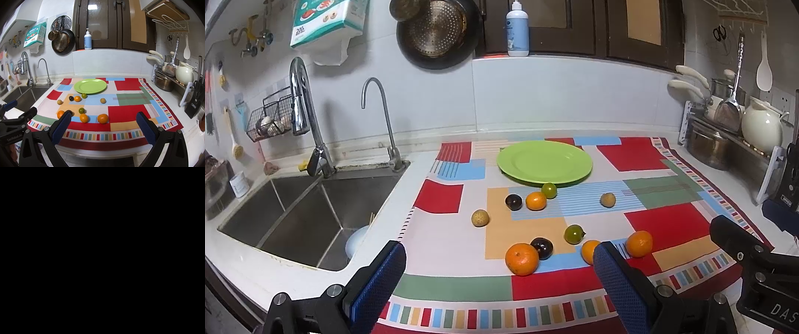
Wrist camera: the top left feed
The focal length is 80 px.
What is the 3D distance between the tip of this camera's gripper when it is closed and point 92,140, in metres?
0.154

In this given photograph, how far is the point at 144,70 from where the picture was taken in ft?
2.041

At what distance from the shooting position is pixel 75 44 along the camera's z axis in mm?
576

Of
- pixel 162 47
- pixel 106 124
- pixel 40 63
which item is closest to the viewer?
pixel 106 124

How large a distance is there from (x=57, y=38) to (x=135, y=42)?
0.648 m

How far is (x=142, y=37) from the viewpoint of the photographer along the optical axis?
0.550m

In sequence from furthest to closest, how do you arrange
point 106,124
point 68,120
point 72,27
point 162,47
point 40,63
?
point 40,63 → point 162,47 → point 72,27 → point 106,124 → point 68,120

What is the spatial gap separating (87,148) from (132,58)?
2.111 feet

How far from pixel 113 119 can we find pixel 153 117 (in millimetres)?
181

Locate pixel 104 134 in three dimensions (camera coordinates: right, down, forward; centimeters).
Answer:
(0.3, 15.3, 23.0)

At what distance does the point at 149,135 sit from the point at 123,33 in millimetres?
705

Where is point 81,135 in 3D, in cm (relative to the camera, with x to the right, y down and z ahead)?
(-7.3, 15.5, 22.2)

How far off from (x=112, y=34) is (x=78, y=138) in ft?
2.334

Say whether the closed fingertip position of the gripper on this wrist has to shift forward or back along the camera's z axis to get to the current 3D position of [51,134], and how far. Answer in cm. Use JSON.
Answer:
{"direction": "back", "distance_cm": 7.3}

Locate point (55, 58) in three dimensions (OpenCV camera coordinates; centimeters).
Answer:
(-41.9, -26.2, 56.6)

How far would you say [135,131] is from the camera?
0.235 meters

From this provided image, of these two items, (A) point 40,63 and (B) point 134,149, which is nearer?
(B) point 134,149

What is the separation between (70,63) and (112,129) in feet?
1.903

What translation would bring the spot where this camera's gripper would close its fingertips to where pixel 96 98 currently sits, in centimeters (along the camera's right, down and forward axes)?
(-3.7, 1.8, 28.6)

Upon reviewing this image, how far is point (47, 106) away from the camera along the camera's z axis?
333 mm

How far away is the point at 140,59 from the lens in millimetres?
580

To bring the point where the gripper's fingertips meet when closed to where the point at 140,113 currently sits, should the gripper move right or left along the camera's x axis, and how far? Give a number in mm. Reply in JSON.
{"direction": "right", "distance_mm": 49}

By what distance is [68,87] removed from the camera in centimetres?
53.0

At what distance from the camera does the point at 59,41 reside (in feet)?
1.515

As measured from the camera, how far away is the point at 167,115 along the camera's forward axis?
0.275m

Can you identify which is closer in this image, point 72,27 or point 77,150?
point 77,150

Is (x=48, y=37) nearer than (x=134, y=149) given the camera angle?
No
